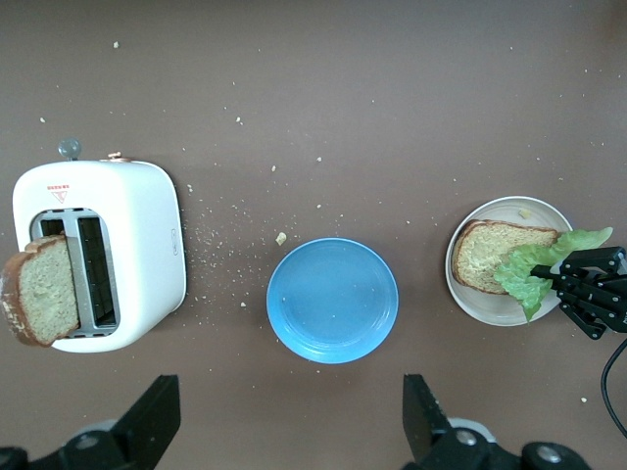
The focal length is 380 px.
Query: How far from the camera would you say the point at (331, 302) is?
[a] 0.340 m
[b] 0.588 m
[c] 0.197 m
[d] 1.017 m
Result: b
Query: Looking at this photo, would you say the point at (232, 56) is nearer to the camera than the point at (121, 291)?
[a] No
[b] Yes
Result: a
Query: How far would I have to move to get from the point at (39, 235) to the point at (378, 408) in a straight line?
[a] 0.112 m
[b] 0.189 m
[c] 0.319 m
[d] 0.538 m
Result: d
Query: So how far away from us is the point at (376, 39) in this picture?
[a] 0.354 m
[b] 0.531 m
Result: b
